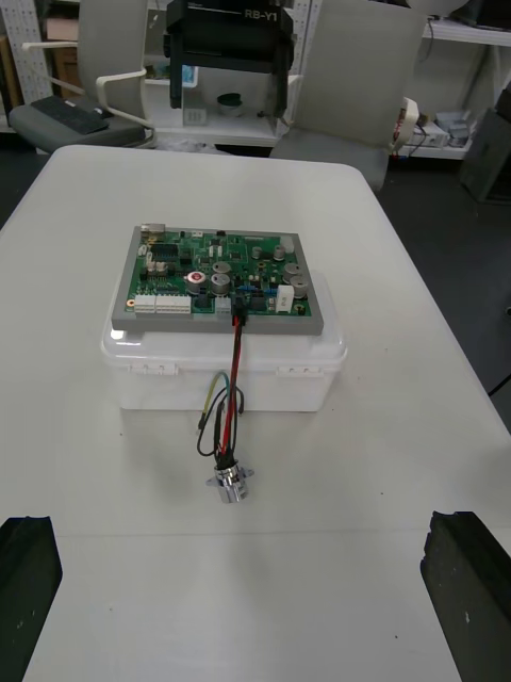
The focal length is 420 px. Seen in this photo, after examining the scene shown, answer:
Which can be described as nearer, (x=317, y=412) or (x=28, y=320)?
(x=317, y=412)

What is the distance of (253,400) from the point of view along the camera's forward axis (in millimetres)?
465

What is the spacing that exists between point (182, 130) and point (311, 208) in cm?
187.2

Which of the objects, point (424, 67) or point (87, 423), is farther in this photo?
point (424, 67)

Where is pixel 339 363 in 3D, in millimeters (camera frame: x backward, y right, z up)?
(-418, 87, -25)

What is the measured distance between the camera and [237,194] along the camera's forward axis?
0.880 meters

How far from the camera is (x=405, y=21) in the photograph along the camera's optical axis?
159.3cm

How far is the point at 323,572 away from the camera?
370 millimetres

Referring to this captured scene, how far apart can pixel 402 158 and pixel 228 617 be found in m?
2.893

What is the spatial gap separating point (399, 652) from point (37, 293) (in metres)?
0.594

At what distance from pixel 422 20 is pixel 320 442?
6.010ft

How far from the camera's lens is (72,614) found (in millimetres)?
329

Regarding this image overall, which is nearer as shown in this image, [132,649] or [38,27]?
[132,649]

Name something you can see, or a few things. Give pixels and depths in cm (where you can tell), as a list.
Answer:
- socket (228,484): 35.4 cm
- wires (236,356)

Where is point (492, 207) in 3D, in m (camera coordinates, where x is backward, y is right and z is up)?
(-2.528, 1.468, 0.808)

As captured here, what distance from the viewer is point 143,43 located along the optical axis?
1.570 meters

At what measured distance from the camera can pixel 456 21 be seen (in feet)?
7.764

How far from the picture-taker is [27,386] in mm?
480
